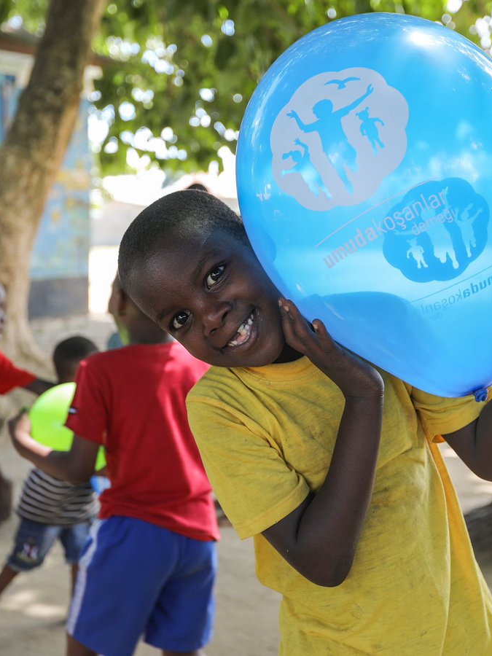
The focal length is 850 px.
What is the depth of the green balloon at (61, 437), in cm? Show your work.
Endpoints: (59, 384), (96, 471)
True size ≈ 27.9 cm
Size in pixels = √((96 - 59)² + (471 - 384)²) = 95 px
Distance from the camera = focal length · true size / size in pixels = 850 · 27.9 / 95 = 249.6 cm
